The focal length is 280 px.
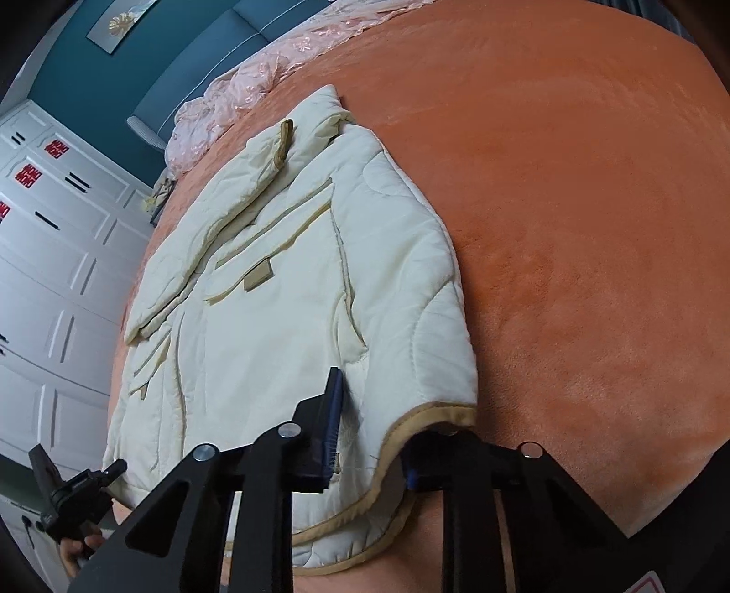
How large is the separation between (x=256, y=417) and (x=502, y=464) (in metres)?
0.131

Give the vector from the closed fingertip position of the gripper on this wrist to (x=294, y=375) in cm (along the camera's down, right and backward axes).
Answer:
(0.0, -3.9, -1.4)

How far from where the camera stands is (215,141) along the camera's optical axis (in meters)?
1.020

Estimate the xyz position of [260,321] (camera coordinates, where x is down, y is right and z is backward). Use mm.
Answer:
(10, -72, -182)

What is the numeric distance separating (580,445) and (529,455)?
0.037 metres

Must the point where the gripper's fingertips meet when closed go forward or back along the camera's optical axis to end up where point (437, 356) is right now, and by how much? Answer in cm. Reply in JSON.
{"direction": "back", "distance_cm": 4.3}

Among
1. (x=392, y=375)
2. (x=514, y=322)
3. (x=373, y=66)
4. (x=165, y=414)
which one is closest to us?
(x=392, y=375)

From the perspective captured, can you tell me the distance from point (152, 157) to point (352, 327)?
2.273m

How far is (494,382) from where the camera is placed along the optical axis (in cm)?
10.6

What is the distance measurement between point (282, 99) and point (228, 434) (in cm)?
83.8

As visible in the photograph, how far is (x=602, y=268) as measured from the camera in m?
0.094

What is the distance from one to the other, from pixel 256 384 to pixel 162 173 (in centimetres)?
203.8

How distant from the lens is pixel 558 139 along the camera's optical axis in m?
0.131

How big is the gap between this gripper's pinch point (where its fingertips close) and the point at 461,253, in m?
0.081

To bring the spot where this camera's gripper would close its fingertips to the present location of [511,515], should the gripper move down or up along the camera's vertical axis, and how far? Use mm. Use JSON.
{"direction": "down", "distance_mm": 20}

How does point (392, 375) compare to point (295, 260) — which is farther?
point (295, 260)

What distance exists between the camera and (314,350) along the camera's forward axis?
143 mm

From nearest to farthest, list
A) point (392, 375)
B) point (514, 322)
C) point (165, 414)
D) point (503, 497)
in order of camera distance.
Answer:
point (503, 497) → point (392, 375) → point (514, 322) → point (165, 414)

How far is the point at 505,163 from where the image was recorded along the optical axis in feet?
0.485

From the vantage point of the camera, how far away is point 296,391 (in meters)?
0.137

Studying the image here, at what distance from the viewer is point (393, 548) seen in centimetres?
9.5

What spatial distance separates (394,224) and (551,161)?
0.110m

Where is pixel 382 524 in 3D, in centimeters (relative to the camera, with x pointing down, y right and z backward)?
(9.3, 0.7, -9.4)

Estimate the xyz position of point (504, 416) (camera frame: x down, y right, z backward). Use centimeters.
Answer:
(4.4, 5.5, -9.8)

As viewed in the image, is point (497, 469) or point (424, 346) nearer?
point (497, 469)

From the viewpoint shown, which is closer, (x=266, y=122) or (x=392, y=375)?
(x=392, y=375)

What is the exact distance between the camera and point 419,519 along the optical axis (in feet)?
0.317
